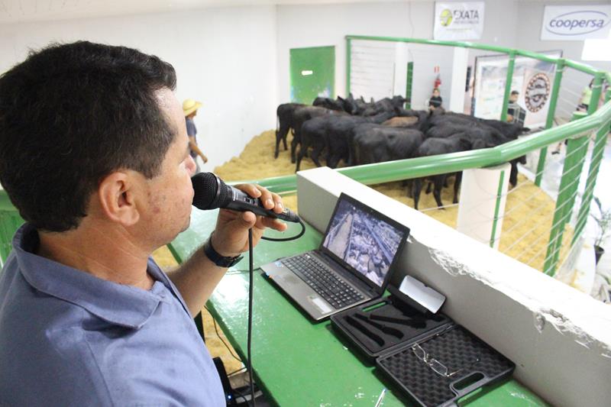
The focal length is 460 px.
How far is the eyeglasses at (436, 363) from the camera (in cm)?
98.2
